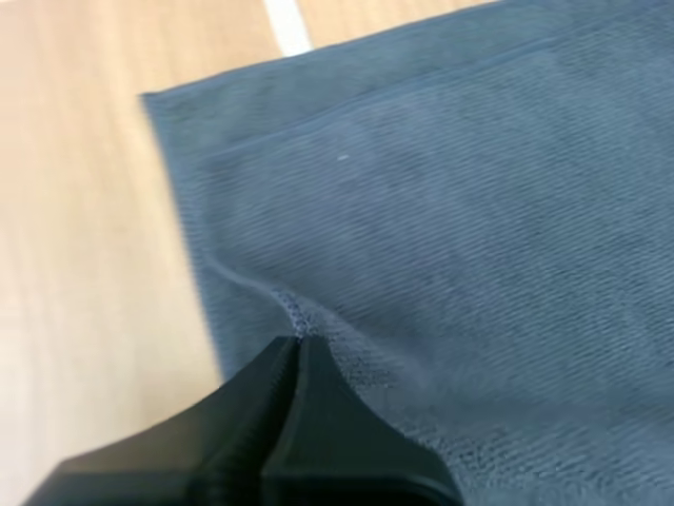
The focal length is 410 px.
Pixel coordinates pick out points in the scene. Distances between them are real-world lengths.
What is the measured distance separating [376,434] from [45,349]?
140 millimetres

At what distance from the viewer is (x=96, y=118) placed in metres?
0.16

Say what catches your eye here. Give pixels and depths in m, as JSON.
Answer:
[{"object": "towel", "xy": [474, 242], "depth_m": 0.158}, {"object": "bare wooden worktop", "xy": [95, 263], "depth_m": 0.153}]

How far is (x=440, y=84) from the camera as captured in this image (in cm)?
16.9

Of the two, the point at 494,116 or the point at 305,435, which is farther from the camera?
the point at 494,116

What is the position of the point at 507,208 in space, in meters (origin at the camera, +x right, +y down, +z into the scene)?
(0.065, -0.017, 0.162)

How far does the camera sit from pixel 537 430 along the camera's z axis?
0.15 meters

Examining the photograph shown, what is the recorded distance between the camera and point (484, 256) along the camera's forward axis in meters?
0.16

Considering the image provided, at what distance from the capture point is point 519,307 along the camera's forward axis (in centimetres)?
15.7

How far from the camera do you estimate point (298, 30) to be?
17.2 cm

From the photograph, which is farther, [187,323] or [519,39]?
[519,39]

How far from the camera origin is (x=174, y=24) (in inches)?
6.64

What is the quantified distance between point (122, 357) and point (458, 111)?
161 millimetres

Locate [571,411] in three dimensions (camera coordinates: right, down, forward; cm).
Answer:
(8.7, 6.2, 15.6)

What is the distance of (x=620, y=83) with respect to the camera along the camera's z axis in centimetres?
17.4

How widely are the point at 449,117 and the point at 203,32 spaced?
0.354 ft

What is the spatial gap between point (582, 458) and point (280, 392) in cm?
12.9
